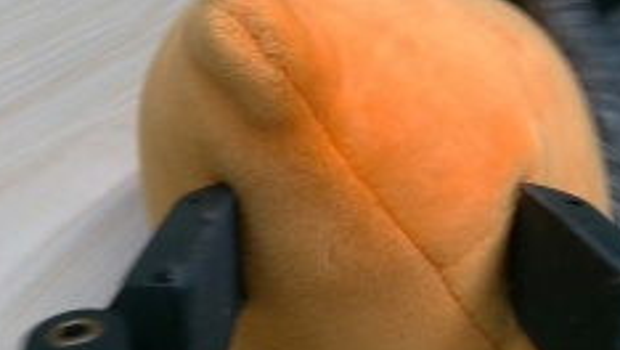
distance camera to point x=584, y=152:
0.11 metres.
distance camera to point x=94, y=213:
0.20 metres.
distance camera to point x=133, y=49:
0.26 metres.
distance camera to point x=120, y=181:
0.21 metres.
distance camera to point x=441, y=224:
0.09 metres.
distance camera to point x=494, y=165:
0.09 metres.
